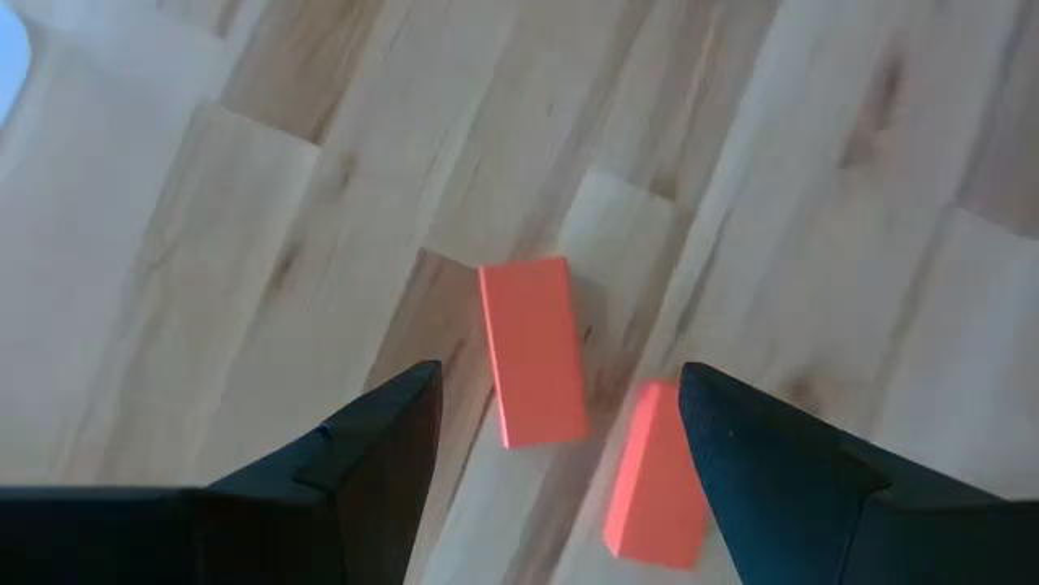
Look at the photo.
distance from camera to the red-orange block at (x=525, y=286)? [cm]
approximately 17.2 centimeters

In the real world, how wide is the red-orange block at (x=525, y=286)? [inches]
approximately 1.1 inches

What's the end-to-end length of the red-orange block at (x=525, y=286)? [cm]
approximately 6.0 centimeters

